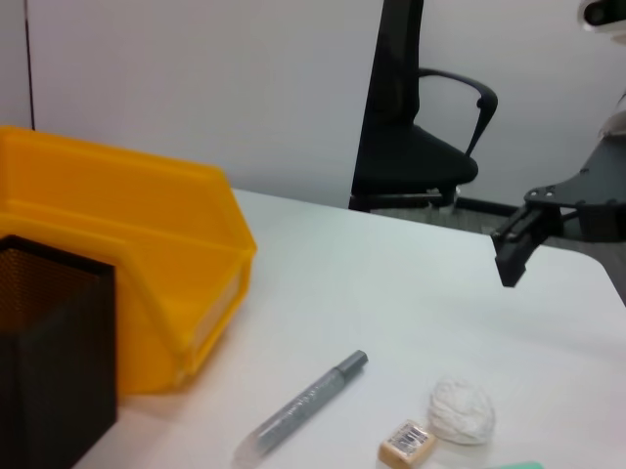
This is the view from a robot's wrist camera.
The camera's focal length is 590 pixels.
1. distance the spot at (292, 182) and the spot at (506, 37)
(Unit: centimeters) No need to be exact. Tell me briefly.
~198 centimeters
2. Looking at this photo, what's the depth of the spot at (292, 182) (centimeters)? No need to be exact. Answer in a sentence.
The camera is 77 centimeters from the spot at (292, 182).
3. The spot at (172, 379) is how far from the camera (centimeters)? No need to be exact. Answer in a sentence.
It's about 37 centimeters away.
4. What's the distance to the spot at (516, 19) from the camera position (centimeters)? No need to be exact. Tell me briefly.
Looks like 237 centimeters.
